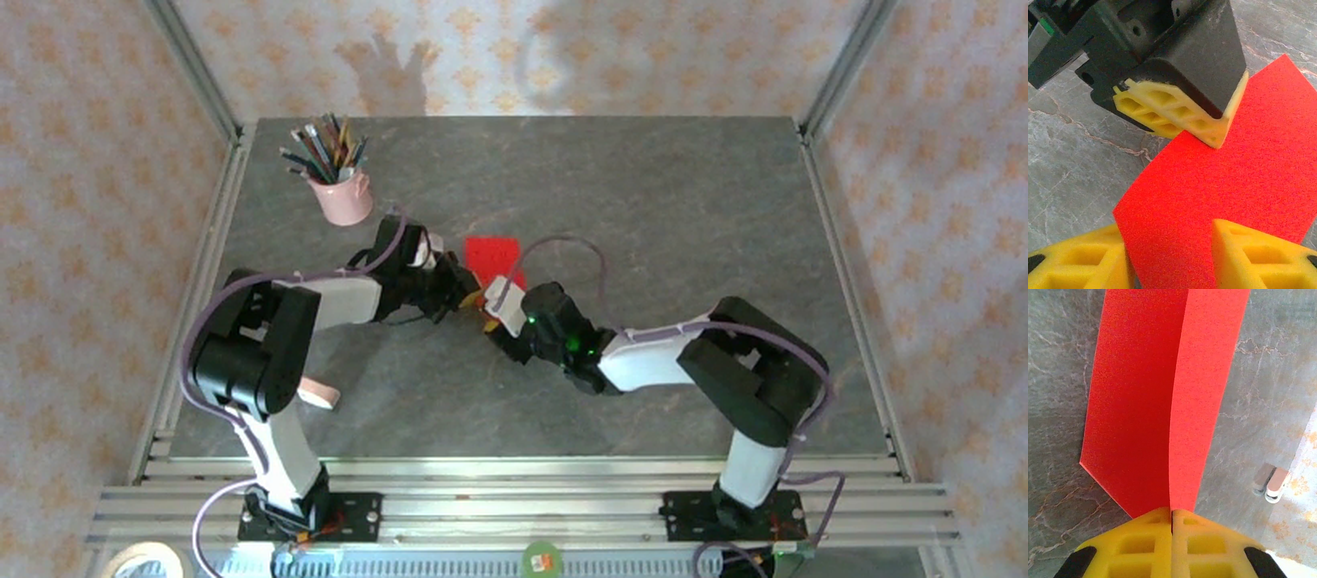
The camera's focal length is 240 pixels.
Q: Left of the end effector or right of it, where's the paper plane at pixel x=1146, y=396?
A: Left
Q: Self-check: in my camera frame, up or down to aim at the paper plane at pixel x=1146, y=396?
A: Up
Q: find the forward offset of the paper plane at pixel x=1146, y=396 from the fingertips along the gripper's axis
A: 2.5 cm
